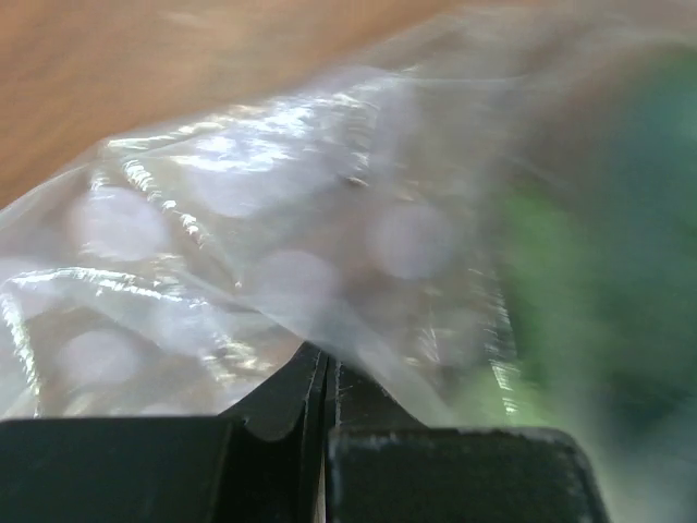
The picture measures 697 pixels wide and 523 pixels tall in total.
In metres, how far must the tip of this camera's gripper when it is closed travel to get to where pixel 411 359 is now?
0.03

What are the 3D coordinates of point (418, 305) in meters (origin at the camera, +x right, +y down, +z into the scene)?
(0.019, 0.012, 0.129)

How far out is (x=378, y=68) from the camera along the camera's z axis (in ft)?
0.34

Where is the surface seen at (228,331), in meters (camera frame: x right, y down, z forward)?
(-0.042, 0.022, 0.141)

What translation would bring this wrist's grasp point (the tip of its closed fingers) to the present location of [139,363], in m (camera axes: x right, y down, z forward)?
(-0.070, 0.011, 0.004)

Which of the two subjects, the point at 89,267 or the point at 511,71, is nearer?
the point at 511,71

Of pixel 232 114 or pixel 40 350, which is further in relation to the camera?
pixel 40 350

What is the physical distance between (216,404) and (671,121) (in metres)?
0.16

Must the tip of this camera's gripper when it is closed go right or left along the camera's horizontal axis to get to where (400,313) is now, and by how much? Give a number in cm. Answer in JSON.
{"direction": "right", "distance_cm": 2.2}

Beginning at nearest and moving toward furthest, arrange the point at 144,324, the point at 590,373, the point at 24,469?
the point at 24,469
the point at 590,373
the point at 144,324

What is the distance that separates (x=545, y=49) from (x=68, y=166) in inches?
5.15

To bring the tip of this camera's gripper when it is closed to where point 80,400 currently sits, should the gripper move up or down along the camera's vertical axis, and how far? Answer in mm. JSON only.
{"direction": "down", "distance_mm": 29}

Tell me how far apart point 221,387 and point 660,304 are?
0.448ft

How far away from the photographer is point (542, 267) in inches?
4.60

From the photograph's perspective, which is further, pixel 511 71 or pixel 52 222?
pixel 52 222

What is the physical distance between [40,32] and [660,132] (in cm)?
15.3

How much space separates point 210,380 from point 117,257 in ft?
0.17

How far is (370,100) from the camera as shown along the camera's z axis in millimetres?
107

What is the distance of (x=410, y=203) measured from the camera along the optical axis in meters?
0.12

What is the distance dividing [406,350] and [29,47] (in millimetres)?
131

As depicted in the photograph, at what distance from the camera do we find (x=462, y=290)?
124 millimetres

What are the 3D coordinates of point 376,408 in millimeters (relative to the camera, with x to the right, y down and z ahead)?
(4, 27, 80)

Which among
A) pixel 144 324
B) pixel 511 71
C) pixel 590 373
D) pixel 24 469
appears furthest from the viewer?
pixel 144 324

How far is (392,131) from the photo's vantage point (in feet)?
0.36

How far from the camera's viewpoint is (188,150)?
11.5 cm

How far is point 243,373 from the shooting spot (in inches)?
5.61

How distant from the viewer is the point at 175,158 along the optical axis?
0.12 metres
